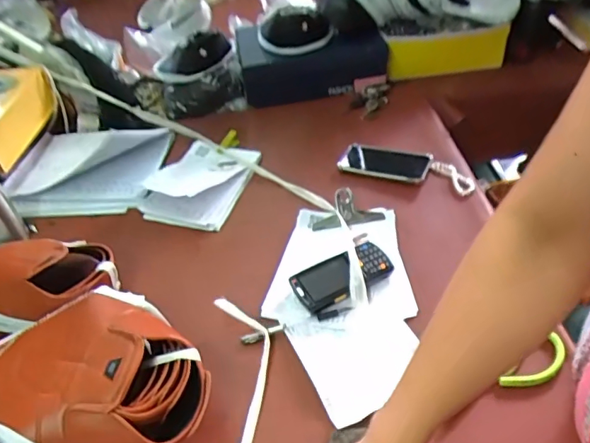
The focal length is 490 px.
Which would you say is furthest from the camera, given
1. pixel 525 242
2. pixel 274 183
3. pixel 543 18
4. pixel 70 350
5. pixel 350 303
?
pixel 543 18

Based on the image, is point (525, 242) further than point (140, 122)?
No

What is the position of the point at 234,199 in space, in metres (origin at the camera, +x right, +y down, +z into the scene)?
(-0.110, -0.040, 0.889)

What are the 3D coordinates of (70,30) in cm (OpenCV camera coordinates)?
(-56.0, -47.7, 122.2)

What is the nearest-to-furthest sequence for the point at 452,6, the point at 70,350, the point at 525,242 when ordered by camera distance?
the point at 525,242, the point at 70,350, the point at 452,6

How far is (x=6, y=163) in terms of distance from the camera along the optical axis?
1.12 meters

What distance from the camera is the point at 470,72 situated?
121.4 centimetres

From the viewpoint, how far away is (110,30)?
248.4 centimetres

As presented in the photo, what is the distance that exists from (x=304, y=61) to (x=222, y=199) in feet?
1.51

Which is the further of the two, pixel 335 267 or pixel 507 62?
pixel 507 62

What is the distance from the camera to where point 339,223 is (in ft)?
2.66

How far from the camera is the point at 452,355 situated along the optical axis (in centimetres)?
39.9

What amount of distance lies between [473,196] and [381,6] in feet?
1.94

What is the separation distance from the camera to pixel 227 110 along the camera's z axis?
113.2cm

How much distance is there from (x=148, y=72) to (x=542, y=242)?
1.12m

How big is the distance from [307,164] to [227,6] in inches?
46.36

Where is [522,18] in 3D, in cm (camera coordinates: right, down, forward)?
(56.6, -50.4, 121.9)

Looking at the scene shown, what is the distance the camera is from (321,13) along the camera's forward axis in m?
1.17

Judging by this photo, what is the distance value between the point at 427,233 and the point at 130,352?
0.50m

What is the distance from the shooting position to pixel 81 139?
107.5 centimetres

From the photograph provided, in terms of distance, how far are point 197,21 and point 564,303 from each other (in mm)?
1626

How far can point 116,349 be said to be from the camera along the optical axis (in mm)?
540

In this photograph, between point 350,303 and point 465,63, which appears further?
point 465,63
